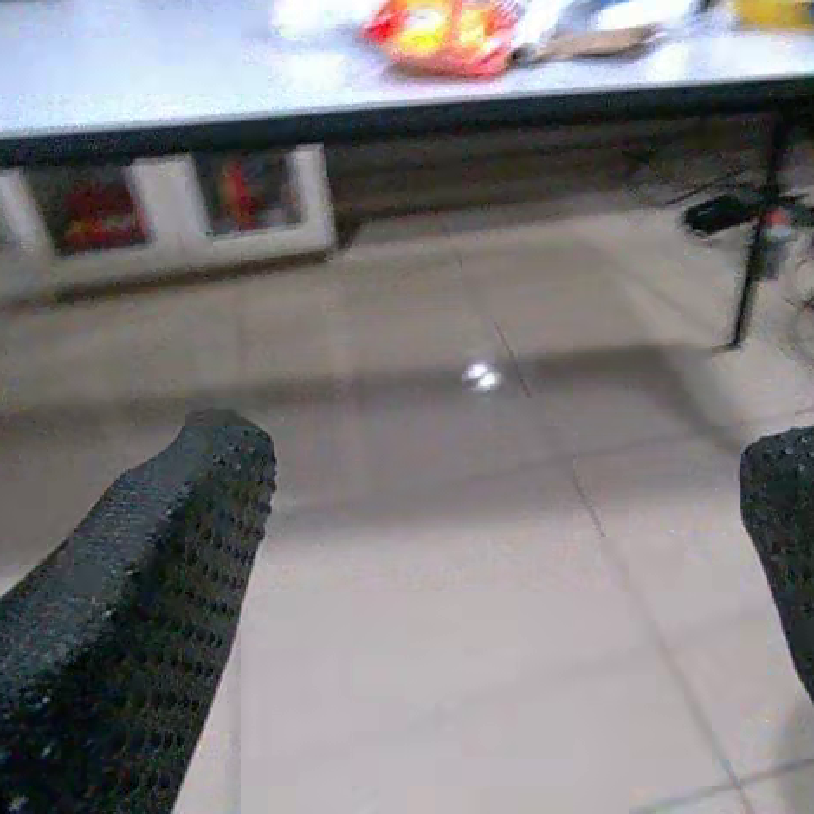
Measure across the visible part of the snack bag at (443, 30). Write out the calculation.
Physical size ≈ 10.4 cm
Opposite edges: (373, 19), (510, 42)
Size in pixels = sqrt((510 - 373)^2 + (42 - 19)^2) = 139 px
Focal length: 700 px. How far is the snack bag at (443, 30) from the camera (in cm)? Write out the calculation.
Distance = focal length * physical size / size in pixels = 700 * 10.4 / 139 = 52.4 cm
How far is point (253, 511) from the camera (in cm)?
9.2
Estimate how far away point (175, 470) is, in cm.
7.7
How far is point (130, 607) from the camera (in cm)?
6.2
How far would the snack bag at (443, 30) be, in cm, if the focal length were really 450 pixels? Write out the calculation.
Distance = focal length * physical size / size in pixels = 450 * 10.4 / 139 = 33.7 cm
